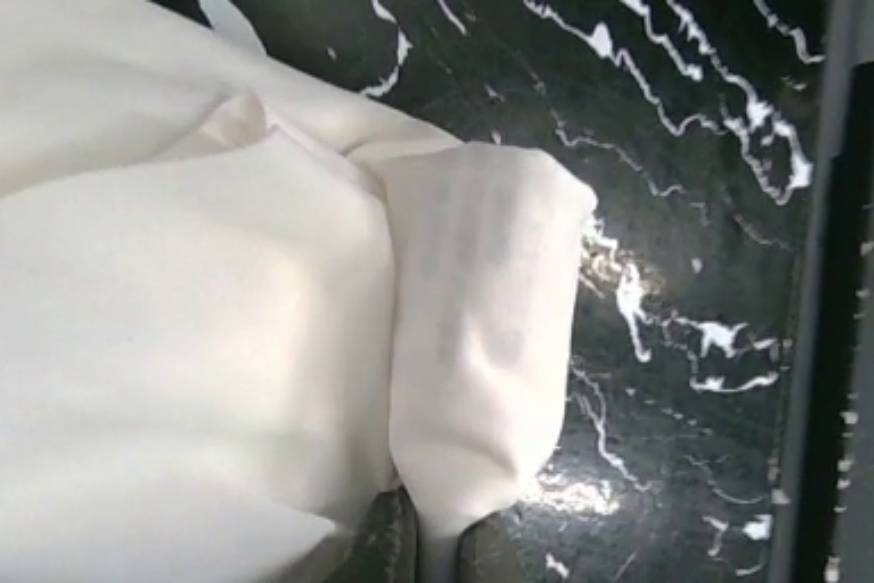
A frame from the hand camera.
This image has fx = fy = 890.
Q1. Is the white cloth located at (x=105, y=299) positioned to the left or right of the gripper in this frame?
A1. left

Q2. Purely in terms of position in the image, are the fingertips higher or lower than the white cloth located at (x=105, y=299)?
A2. lower

